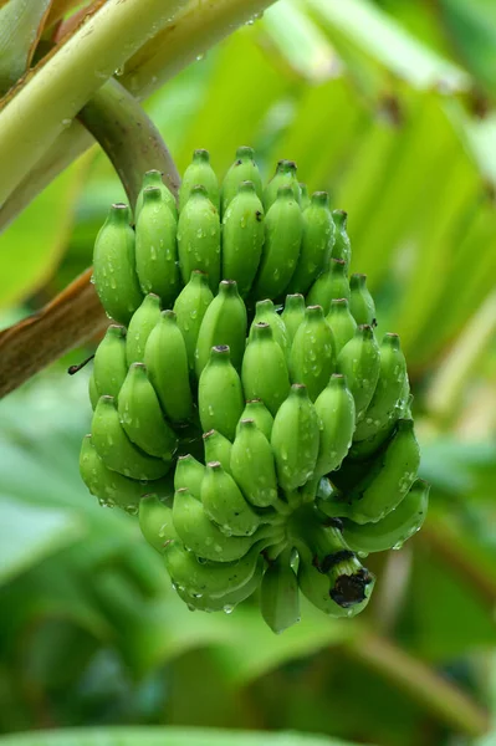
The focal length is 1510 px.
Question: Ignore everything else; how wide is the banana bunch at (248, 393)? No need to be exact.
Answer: 0.3 m

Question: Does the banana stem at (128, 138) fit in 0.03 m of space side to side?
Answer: no

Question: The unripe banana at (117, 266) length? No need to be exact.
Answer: 0.1 m

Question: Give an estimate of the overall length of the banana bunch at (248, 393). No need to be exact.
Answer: 0.4 m

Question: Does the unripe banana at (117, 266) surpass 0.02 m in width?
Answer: yes

